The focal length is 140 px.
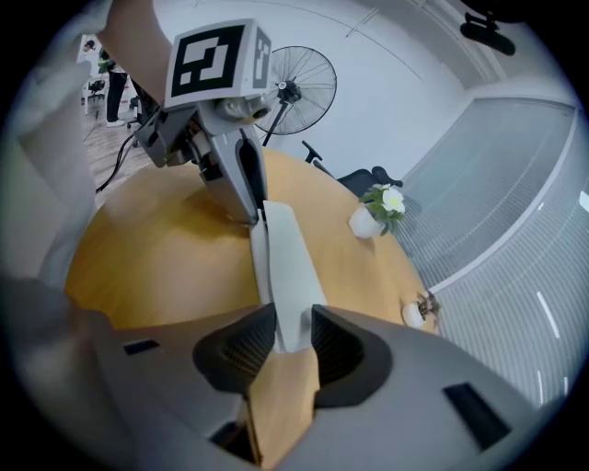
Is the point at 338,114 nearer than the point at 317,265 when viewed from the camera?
No

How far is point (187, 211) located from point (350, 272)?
0.272 m

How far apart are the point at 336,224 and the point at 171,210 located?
0.318 meters

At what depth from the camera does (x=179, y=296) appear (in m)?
0.091

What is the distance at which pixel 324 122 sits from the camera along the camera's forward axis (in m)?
1.180

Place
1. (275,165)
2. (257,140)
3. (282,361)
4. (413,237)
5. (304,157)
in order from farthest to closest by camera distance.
1. (304,157)
2. (413,237)
3. (275,165)
4. (257,140)
5. (282,361)

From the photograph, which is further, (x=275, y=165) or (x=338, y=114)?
(x=338, y=114)

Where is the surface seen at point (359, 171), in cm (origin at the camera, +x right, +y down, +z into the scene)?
(63.1, -64.4, 123.5)

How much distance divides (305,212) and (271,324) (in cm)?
22.6

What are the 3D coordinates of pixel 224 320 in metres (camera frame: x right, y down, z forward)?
(-0.040, 0.047, 0.065)

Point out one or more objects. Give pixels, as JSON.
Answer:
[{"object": "case", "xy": [286, 268]}, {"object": "fan", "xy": [300, 87]}]

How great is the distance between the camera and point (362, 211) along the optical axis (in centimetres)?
33.5

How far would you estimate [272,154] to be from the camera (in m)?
0.416

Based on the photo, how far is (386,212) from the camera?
0.928ft

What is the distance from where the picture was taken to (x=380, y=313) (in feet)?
0.720

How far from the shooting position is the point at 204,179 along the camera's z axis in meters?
0.109

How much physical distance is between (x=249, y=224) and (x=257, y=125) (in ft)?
4.490

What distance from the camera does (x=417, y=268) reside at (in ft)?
2.116
